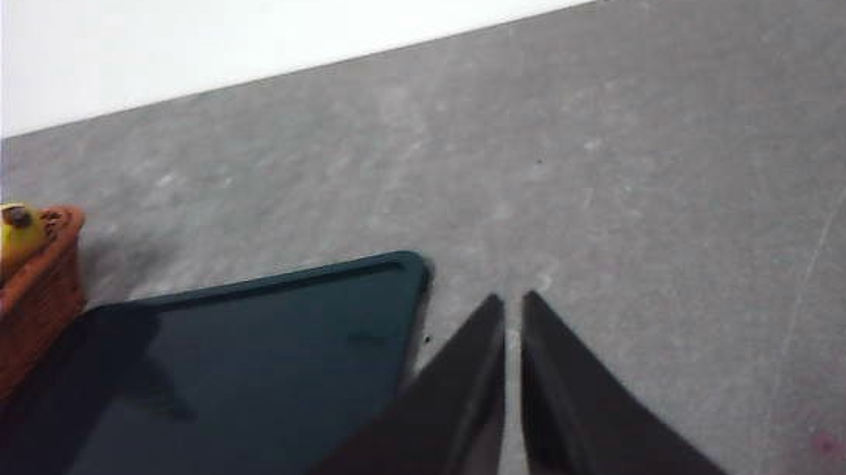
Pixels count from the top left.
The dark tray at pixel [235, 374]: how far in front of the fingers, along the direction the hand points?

around 9.0 inches

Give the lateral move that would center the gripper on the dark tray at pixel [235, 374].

6.3 inches left

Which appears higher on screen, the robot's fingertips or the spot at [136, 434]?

the robot's fingertips

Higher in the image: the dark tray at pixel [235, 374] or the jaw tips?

the jaw tips

